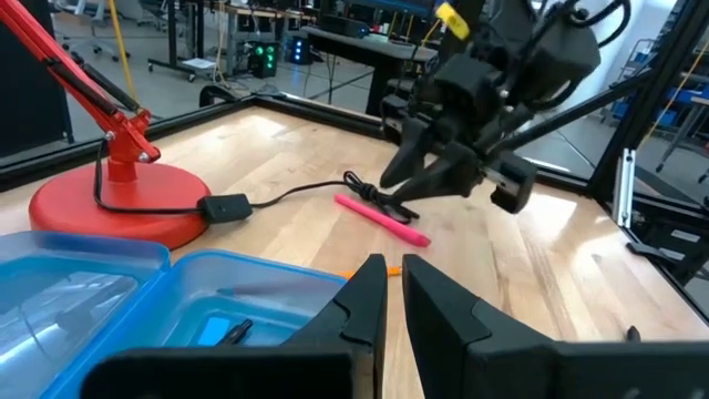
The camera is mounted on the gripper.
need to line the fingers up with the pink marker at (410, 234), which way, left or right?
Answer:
right
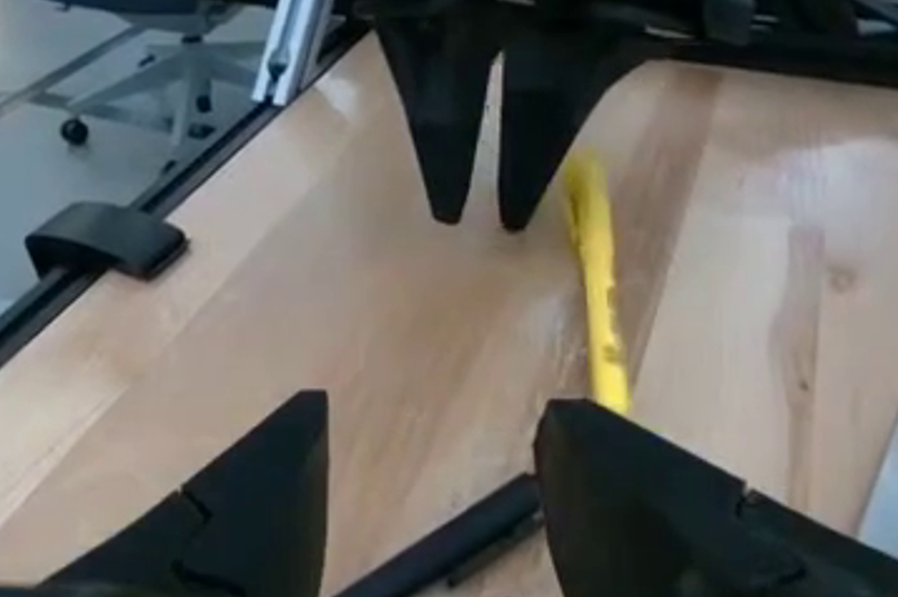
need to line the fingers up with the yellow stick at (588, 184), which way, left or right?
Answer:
right
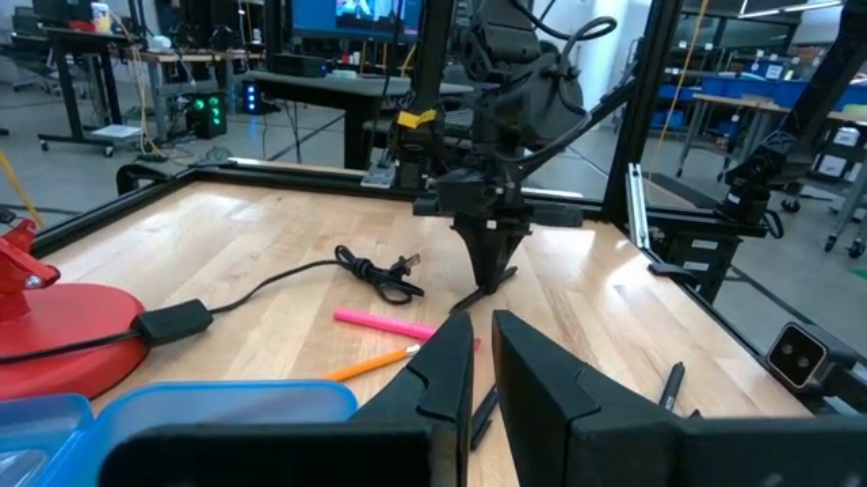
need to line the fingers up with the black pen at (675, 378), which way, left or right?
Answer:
right
